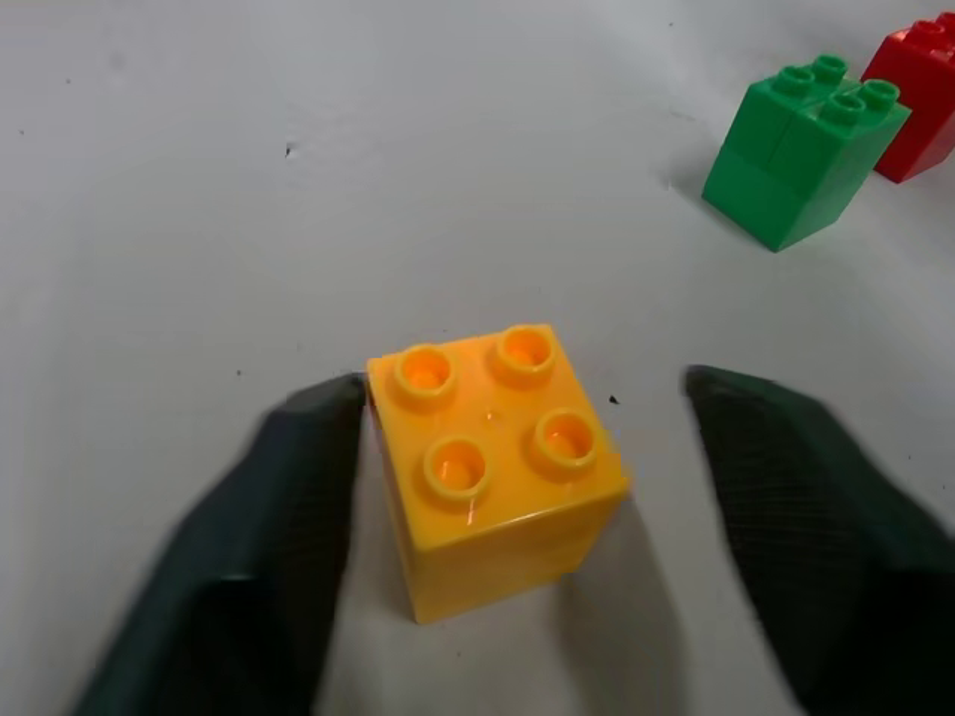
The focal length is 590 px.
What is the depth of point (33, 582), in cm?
10.1
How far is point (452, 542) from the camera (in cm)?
7.7
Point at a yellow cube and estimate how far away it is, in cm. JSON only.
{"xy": [509, 481], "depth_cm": 8.3}
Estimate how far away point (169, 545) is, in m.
0.066
